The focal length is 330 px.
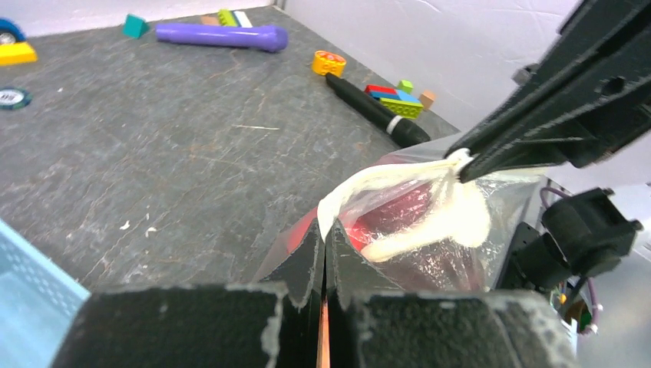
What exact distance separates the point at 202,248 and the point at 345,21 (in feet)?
2.120

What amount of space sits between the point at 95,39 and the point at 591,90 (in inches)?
24.91

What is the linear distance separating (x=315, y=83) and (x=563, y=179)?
0.547m

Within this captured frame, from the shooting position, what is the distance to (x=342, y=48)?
32.16 inches

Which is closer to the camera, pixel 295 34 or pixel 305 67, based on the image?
pixel 305 67

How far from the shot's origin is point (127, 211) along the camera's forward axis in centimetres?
34.7

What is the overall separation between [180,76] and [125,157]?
0.189 metres

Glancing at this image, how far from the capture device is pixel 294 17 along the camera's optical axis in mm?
846

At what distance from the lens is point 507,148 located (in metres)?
0.176

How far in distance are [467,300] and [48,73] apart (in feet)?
1.906

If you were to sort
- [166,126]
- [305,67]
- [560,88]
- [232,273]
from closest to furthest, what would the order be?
[560,88], [232,273], [166,126], [305,67]

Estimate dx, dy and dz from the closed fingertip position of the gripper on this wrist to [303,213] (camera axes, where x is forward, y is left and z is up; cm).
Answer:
(27.2, 3.3, -1.8)

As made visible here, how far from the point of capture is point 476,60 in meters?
0.666

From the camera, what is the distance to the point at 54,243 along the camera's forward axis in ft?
0.999

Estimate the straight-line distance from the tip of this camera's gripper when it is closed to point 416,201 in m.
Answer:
0.061

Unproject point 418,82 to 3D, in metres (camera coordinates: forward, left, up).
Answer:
(0.751, -0.199, 0.232)

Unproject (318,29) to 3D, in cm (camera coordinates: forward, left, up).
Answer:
(82.6, 3.2, 38.8)

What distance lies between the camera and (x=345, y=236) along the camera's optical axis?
0.119 m

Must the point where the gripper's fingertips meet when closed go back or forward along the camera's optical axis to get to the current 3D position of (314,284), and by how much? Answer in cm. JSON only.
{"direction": "back", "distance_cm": 7.0}

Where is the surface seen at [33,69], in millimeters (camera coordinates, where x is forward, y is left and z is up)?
(431, 390, 151)

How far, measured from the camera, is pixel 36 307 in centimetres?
26.6

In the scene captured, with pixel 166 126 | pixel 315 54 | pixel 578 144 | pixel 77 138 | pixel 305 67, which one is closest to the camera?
pixel 578 144

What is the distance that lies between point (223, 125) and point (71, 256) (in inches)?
9.79

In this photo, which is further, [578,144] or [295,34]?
[295,34]

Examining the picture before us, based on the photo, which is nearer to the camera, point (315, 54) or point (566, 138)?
point (566, 138)

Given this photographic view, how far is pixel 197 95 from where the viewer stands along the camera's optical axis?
1.653 ft

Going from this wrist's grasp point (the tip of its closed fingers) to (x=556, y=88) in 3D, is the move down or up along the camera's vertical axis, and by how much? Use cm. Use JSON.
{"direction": "up", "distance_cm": 6.8}
